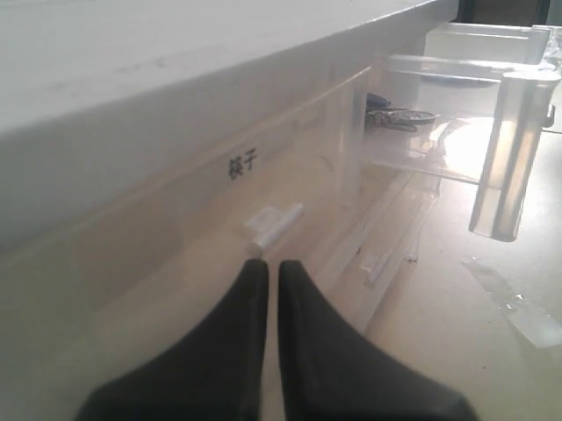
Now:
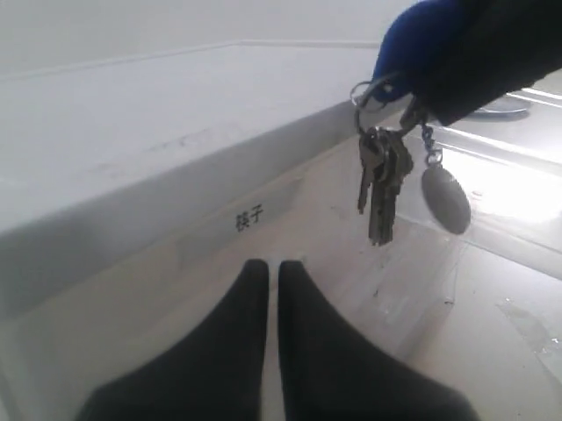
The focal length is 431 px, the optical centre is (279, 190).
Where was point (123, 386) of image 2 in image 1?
on the gripper
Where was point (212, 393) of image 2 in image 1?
on the gripper
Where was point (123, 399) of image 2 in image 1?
on the gripper
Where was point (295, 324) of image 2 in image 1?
on the gripper
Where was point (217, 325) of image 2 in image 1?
on the gripper
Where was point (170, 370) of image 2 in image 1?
on the gripper
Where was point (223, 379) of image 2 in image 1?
on the gripper
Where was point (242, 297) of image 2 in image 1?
on the gripper
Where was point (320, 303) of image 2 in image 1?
on the gripper
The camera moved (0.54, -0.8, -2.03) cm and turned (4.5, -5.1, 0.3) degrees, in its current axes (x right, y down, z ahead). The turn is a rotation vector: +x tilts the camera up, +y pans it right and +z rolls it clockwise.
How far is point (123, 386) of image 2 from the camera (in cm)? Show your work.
Same point in image 1: it moves with the camera, so can't triangulate
Depth by eye ≈ 5.8 cm
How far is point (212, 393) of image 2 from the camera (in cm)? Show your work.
Same point in image 1: it moves with the camera, so can't triangulate
Depth by eye ≈ 5.4 cm
